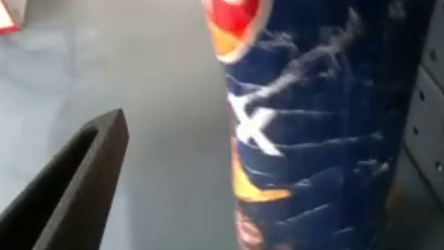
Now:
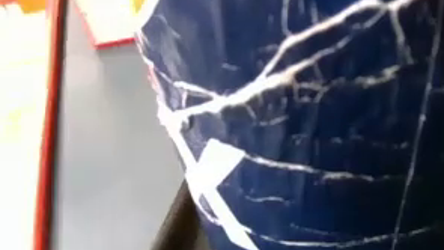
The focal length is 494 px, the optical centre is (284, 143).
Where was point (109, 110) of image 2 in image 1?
out of view
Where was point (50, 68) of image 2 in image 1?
out of view
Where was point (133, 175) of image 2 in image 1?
out of view
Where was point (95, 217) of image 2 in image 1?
out of view
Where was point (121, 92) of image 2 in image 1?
out of view
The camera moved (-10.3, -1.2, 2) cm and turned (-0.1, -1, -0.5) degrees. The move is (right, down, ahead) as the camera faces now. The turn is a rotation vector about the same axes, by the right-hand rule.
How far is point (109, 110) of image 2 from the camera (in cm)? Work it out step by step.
Same point in image 1: out of view, so can't triangulate
Depth by eye ≈ 31.7 cm
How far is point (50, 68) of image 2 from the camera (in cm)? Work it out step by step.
Same point in image 1: out of view, so can't triangulate
Depth by eye ≈ 33.6 cm
